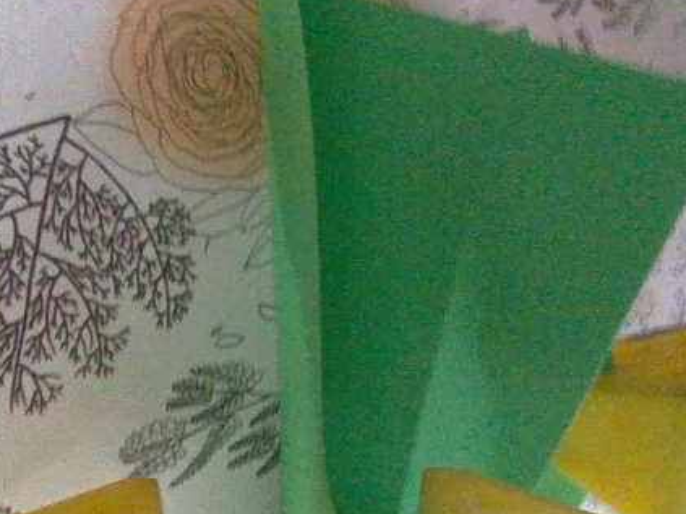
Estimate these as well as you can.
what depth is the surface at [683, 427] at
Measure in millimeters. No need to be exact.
123
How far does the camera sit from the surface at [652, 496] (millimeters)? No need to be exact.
127
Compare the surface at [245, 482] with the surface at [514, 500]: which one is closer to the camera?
surface at [514, 500]
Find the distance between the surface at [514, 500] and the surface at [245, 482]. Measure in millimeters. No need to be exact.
62
